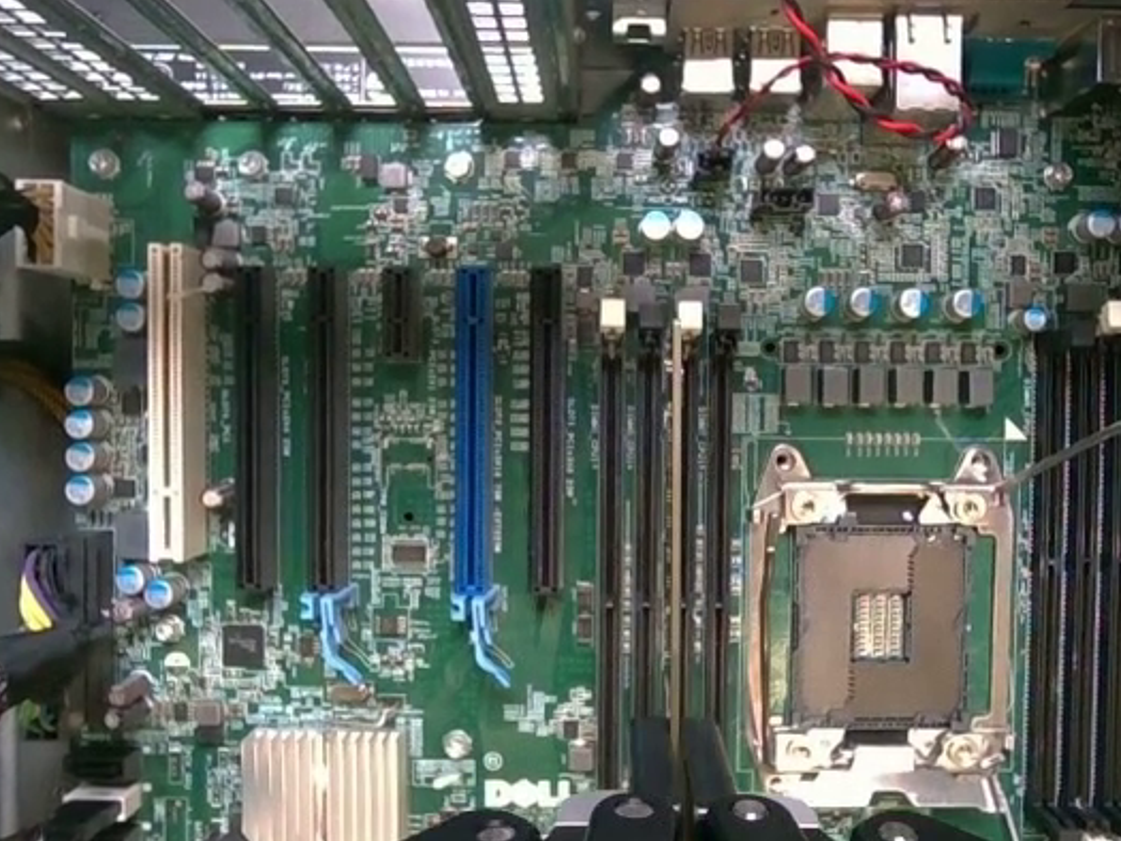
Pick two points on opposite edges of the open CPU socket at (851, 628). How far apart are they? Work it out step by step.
Physical span ≈ 7.9 cm
Endpoints: (743, 626), (1012, 631)
Span in the image = sqrt((1012 - 743)^2 + (631 - 626)^2) = 269 px
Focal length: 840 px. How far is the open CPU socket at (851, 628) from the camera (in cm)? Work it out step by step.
Depth = focal length * physical span / span in the image = 840 * 7.9 / 269 = 24.7 cm
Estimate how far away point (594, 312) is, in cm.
24.1
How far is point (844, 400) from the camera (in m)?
0.236
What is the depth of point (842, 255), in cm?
24.1
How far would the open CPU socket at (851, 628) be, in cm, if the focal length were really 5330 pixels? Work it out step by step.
Depth = focal length * physical span / span in the image = 5330 * 7.9 / 269 = 156.5 cm
